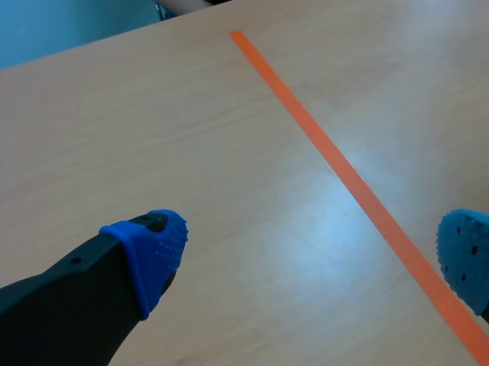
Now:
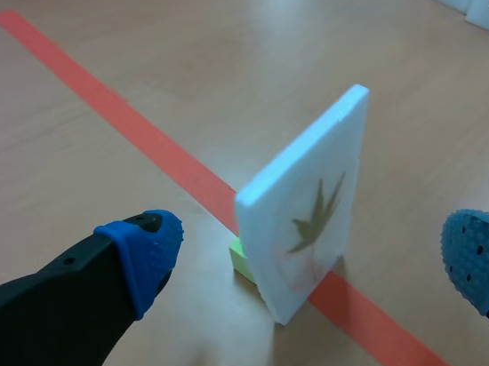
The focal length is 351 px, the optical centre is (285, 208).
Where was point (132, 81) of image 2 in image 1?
[308, 87]
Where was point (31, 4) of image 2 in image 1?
[256, 25]
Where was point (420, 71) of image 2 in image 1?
out of view
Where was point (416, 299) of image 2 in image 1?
[430, 239]
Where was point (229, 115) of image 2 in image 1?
[359, 120]
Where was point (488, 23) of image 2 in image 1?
out of view
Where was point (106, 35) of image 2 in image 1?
[296, 53]
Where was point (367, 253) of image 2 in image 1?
[413, 211]
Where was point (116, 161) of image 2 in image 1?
[293, 134]
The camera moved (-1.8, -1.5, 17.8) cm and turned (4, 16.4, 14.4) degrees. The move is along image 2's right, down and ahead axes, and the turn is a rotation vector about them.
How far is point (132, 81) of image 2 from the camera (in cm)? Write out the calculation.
Match in image 1: (308, 87)
Lens distortion: small
Corrected for the turn = (308, 87) rotated by (-4, -16.4, -14.4) degrees = (179, 121)
Shift in x = 179 − 132 = 47 px
Pixels from centre = 179 − 285 = -106 px
Depth = (focal length × move right − pixels from centre × move ahead) / shift = (351 × (-1.8) − (-106) × 17.8) / 47 = (-631.8 − (-1886.8)) / 47 = 1255 / 47 = 26.7 cm
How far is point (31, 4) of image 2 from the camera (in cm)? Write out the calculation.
Match in image 1: (256, 25)
Lens distortion: small
Corrected for the turn = (256, 25) rotated by (-4, -16.4, -14.4) degrees = (108, 67)
Shift in x = 108 − 31 = 77 px
Pixels from centre = 108 − 285 = -177 px
Depth = (focal length × move right − pixels from centre × move ahead) / shift = (351 × (-1.8) − (-177) × 17.8) / 77 = (-631.8 − (-3150.6)) / 77 = 2518.8 / 77 = 32.7 cm
